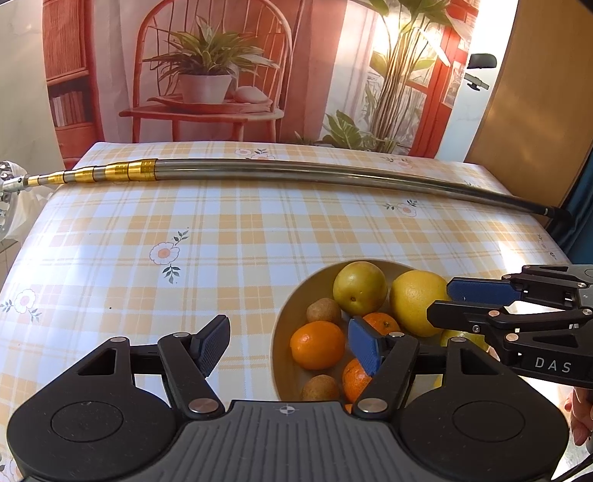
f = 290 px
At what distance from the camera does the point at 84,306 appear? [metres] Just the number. 0.202
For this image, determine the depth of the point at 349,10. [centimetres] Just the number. 52.7
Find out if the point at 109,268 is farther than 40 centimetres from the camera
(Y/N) N
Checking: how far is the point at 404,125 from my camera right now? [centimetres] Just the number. 75.5
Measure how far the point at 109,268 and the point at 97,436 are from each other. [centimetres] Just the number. 24.6
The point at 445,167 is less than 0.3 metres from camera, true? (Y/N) N
